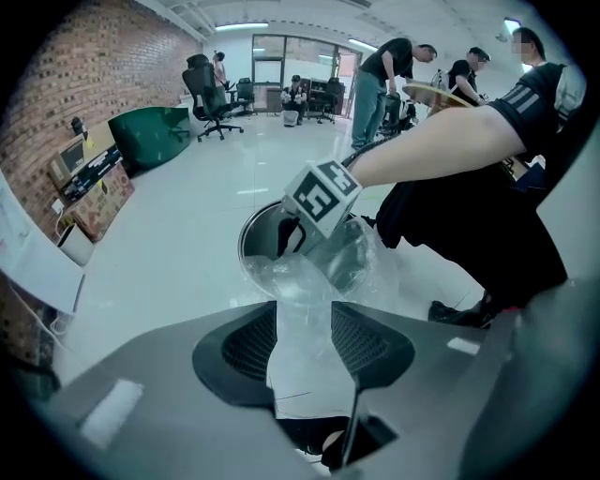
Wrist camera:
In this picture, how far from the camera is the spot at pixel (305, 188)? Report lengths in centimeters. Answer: 17.0 cm.
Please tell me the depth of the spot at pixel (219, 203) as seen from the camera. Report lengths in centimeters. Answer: 73.2 cm.
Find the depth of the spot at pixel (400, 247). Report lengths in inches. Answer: 25.9 in.
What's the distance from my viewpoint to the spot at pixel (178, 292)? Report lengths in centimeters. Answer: 41.5 cm.
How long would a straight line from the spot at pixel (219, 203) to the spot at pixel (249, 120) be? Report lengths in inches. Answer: 124.2 in.
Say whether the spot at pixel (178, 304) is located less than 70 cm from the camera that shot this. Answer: Yep.
